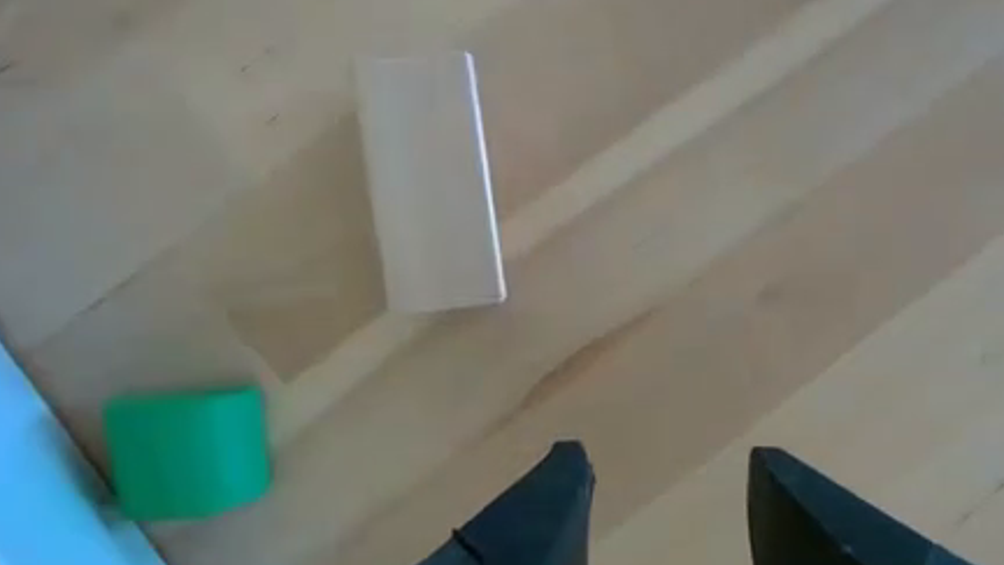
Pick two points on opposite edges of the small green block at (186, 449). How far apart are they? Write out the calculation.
True size ≈ 3.3 cm
Edges: (183, 391), (191, 519)
Size in the image = √((191 - 183)² + (519 - 391)²) = 128 px
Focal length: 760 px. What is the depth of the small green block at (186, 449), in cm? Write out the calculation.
Depth = focal length × true size / size in the image = 760 × 3.3 / 128 = 19.6 cm
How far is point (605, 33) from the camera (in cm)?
21.3
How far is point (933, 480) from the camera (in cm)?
25.1
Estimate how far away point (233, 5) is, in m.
0.195
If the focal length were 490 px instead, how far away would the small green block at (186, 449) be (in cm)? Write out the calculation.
Depth = focal length × true size / size in the image = 490 × 3.3 / 128 = 12.6 cm
